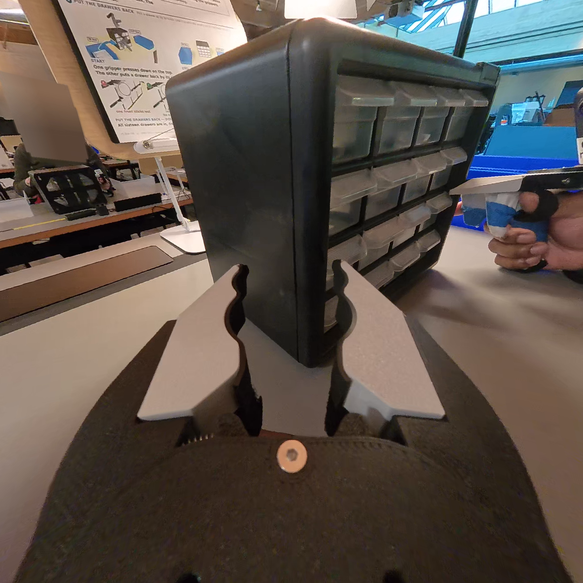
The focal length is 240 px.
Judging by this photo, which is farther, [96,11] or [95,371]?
[96,11]

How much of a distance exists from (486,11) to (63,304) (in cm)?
791.2

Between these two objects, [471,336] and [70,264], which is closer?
[471,336]

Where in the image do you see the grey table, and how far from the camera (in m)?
[79, 363], 0.234 m

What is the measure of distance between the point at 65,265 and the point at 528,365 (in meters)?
0.619

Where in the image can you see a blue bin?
(520, 164)

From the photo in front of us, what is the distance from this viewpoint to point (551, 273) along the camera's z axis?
1.080ft

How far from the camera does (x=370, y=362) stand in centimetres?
7.5

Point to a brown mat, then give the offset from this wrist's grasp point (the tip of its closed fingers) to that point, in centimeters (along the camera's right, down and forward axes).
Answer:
[79,277], offset (-32.3, -0.5, 21.9)

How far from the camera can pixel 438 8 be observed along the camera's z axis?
15.125 feet

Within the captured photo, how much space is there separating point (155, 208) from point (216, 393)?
1659mm

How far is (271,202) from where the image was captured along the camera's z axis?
150mm

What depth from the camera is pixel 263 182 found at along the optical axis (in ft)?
0.486

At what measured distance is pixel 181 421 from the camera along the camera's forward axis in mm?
61

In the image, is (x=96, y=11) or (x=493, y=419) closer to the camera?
(x=493, y=419)

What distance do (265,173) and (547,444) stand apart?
0.251m

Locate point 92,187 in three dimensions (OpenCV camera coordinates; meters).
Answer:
(-1.174, -0.614, 1.443)

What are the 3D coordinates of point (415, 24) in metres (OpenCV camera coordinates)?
(2.496, -5.361, 4.910)

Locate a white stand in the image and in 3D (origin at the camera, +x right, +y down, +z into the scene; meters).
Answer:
[186, 236], at (-0.208, -0.108, 0.483)

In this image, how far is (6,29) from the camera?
420.8cm

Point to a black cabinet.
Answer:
[252, 189]

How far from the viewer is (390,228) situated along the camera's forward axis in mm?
216
